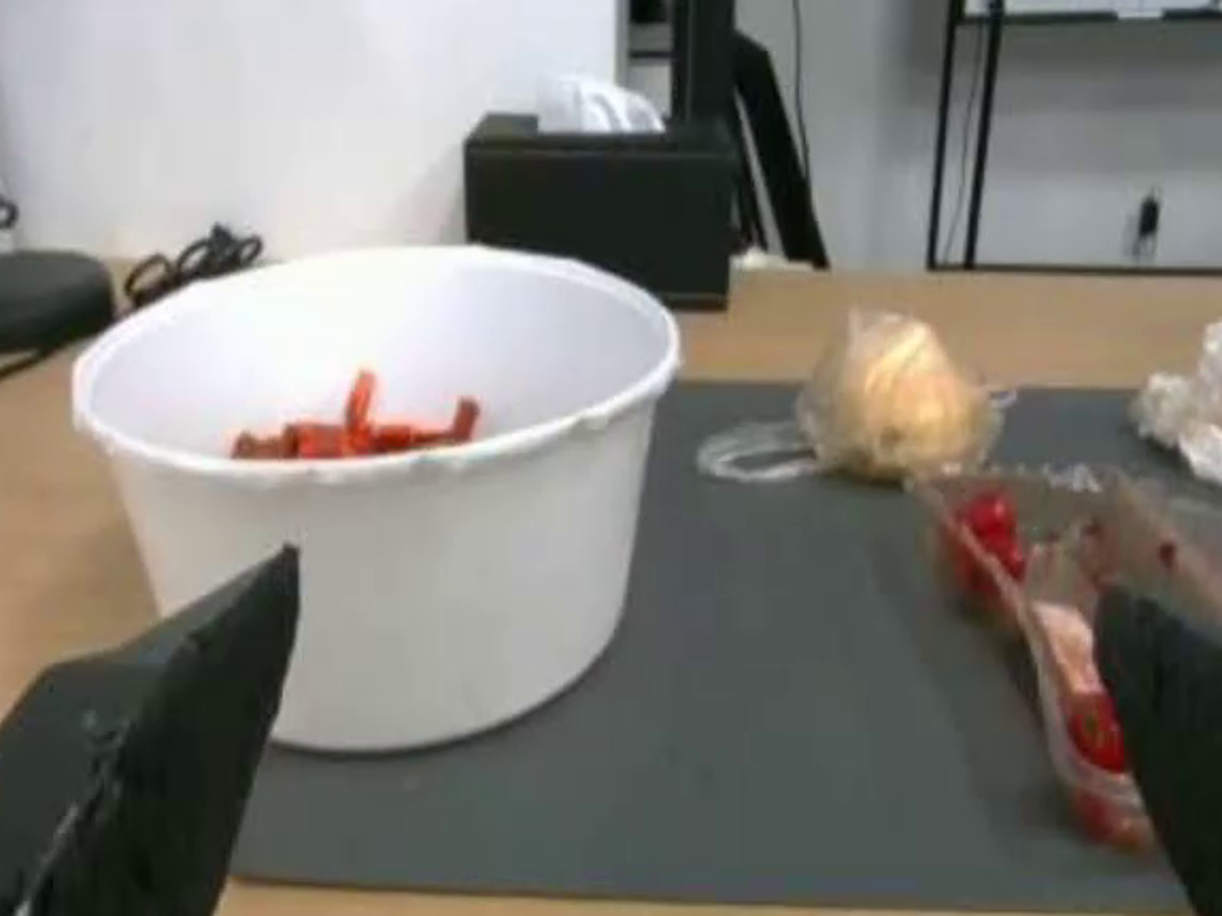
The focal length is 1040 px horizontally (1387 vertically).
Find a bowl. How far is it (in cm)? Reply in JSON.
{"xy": [383, 483], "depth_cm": 31.6}
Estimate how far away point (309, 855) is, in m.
0.34
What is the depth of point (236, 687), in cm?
10.9
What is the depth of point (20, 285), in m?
0.74
